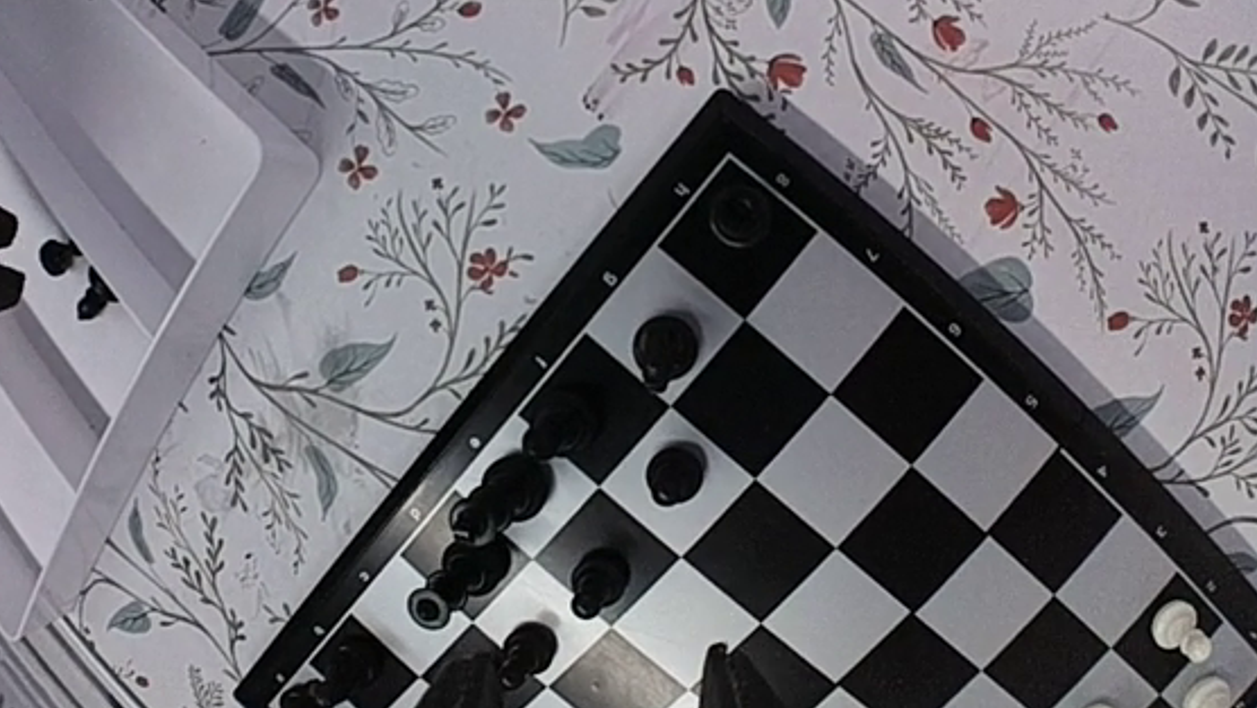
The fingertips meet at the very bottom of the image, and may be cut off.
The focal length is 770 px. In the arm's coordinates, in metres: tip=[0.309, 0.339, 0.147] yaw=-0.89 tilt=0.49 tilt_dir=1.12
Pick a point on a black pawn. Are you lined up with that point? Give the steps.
Black pawn: at (679, 467)
Spot straight below the gripper: (686, 483)
Gap right in the picture ≈ -0.003 m
Gap up in the picture ≈ 0.005 m
Picture right, in the arm's axes = (cos(yaw), sin(yaw)) = (cos(-0.89), sin(-0.89)) = (0.629, -0.777)
Picture up, in the arm's axes = (-sin(yaw), cos(yaw)) = (0.777, 0.629)
Move = gap right × picture right + gap up × picture up = -0.003 × (0.629, -0.777) + 0.005 × (0.777, 0.629) = (0.002, 0.005) m
Target = tip + move = (0.309, 0.339) + (0.002, 0.005) = (0.311, 0.344) m
Distance to move = √(0.002² + 0.005²) = 0.005 m
Lined up (within 0.02 m)? 0.005 < 0.02, so yes
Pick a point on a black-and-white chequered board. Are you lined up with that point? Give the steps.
Black-and-white chequered board: at (934, 548)
Spot straight below the gripper: (686, 483)
Gap right in the picture ≈ 0.071 m
Gap up in the picture ≈ -0.022 m
Picture right, in the arm's axes = (cos(yaw), sin(yaw)) = (cos(-0.89), sin(-0.89)) = (0.629, -0.777)
Picture up, in the arm's axes = (-sin(yaw), cos(yaw)) = (0.777, 0.629)
Move = gap right × picture right + gap up × picture up = 0.071 × (0.629, -0.777) + (-0.022) × (0.777, 0.629) = (0.028, -0.069) m
Target = tip + move = (0.309, 0.339) + (0.028, -0.069) = (0.337, 0.270) m
Distance to move = √(0.028² + (-0.069)²) = 0.074 m
Lined up (within 0.02 m)? 0.074 ≥ 0.02, so no
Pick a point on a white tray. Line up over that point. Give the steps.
White tray: at (71, 105)
Spot straight below the gripper: (686, 483)
Gap right in the picture ≈ -0.260 m
Gap up in the picture ≈ 0.141 m
Picture right, in the arm's axes = (cos(yaw), sin(yaw)) = (cos(-0.89), sin(-0.89)) = (0.629, -0.777)
Picture up, in the arm's axes = (-sin(yaw), cos(yaw)) = (0.777, 0.629)
Move = gap right × picture right + gap up × picture up = -0.260 × (0.629, -0.777) + 0.141 × (0.777, 0.629) = (-0.054, 0.291) m
Target = tip + move = (0.309, 0.339) + (-0.054, 0.291) = (0.255, 0.630) m
Distance to move = √((-0.054)² + 0.291²) = 0.296 m
Lined up to begin with (within 0.02 m)? 0.296 ≥ 0.02, so no
